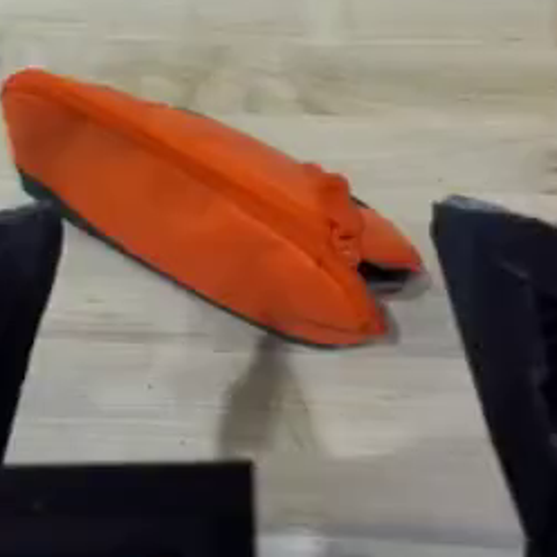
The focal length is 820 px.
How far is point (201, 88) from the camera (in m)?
0.49
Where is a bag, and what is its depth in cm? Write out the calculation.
Location: (239, 218)
Edges: (7, 123), (367, 281)
Size in pixels = √((367 − 7)² + (281 − 123)²) = 393 px
Real size ≈ 19.8 cm
Depth = focal length × real size ÷ size in pixels = 820 × 19.8 ÷ 393 = 41.3 cm
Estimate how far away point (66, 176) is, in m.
0.42
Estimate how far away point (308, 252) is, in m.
0.37
